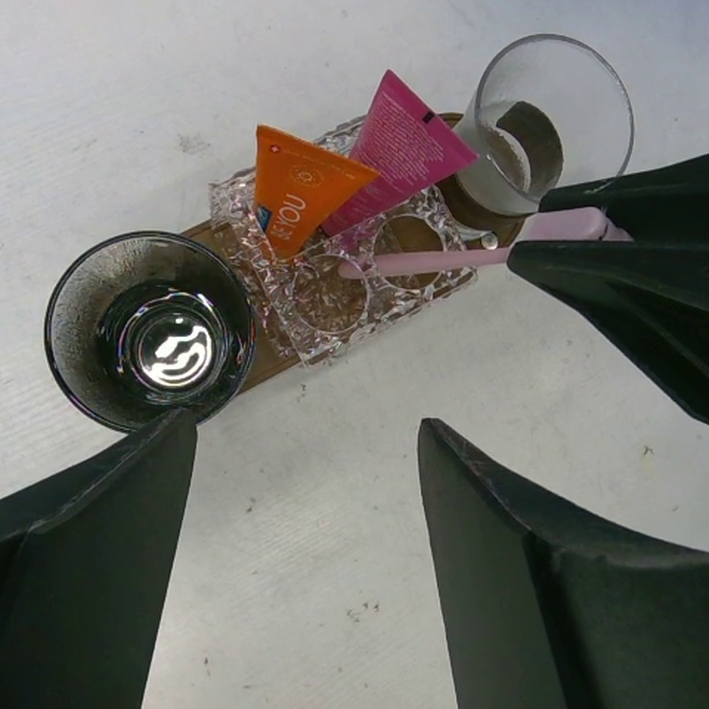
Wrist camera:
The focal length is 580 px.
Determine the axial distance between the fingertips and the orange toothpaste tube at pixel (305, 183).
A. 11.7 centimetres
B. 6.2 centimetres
A.
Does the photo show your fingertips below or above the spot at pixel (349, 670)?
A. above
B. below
A.
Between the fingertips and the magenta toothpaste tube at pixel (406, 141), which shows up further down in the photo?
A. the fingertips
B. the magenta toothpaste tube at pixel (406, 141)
A.
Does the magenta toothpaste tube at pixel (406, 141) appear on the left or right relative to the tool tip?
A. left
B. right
B.
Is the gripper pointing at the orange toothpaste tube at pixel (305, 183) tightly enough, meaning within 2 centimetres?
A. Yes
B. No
A.
